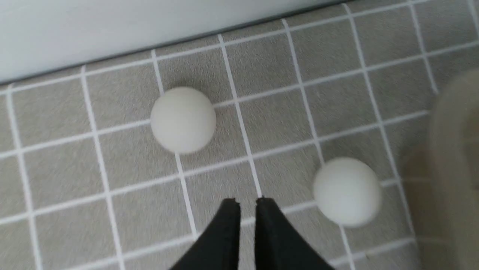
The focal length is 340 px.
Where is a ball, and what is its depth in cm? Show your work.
Position in the image: (183, 115)
Edges: (150, 120), (216, 120)
Span in the image = 216 - 150 = 66 px
True span ≈ 4.0 cm
Depth = focal length * true span / span in the image = 340 * 4.0 / 66 = 20.6 cm
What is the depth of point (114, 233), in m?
0.220
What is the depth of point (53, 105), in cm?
22.8
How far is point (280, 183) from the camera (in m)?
0.233
